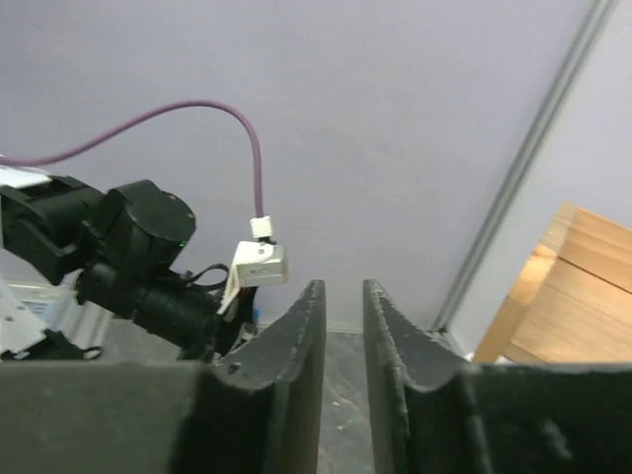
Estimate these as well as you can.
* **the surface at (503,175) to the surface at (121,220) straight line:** 76.3 cm
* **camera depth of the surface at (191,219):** 36.9 cm
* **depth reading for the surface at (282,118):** 73.0 cm
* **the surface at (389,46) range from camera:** 69.8 cm
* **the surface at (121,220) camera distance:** 34.1 cm
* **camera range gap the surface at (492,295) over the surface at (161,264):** 53.8 cm
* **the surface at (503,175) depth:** 86.5 cm
